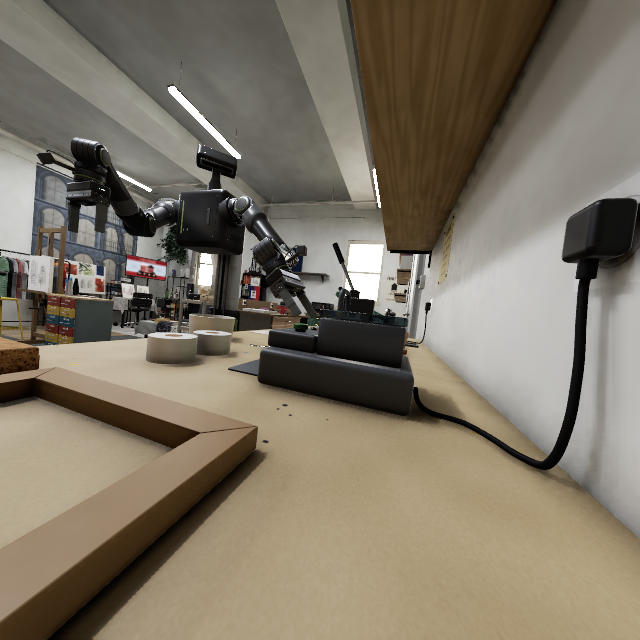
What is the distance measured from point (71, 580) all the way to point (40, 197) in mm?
7786

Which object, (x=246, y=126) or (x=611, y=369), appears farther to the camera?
(x=246, y=126)

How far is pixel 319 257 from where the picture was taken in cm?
593.0

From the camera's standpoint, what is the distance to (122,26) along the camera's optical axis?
97.97 inches

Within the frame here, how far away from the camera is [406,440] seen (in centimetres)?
21.7

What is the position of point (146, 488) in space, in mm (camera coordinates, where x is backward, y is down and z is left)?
(-110, 78, 80)

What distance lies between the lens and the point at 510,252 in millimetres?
351

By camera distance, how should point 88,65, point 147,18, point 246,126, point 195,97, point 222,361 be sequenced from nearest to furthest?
point 222,361
point 147,18
point 88,65
point 195,97
point 246,126

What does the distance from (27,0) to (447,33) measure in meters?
4.360

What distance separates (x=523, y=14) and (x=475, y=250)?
0.340 metres

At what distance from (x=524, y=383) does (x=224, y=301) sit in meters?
1.304

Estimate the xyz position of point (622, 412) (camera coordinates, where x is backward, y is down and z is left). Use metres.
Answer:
(-0.155, 0.061, -0.198)

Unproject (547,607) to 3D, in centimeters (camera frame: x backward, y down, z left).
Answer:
(-9.6, 11.6, -9.2)

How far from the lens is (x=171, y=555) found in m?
0.099

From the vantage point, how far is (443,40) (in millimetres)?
363

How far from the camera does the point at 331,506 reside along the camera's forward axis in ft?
0.439

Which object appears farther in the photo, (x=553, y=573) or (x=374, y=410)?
(x=374, y=410)

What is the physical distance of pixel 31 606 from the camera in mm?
68

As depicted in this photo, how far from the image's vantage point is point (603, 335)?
17.7cm

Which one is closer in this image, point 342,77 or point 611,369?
point 611,369

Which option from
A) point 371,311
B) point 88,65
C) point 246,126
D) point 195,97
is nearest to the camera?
point 371,311

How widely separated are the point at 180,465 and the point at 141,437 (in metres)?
0.078

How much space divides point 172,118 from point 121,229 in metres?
3.991
